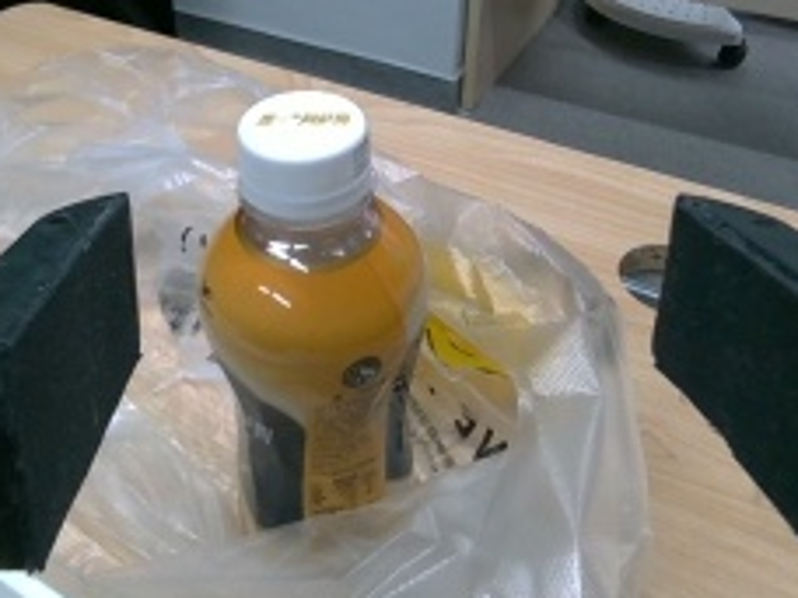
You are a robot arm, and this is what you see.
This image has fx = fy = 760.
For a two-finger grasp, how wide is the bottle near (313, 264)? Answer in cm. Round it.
Roughly 5 cm.
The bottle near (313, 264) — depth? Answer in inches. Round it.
It's roughly 7 in from the lens.
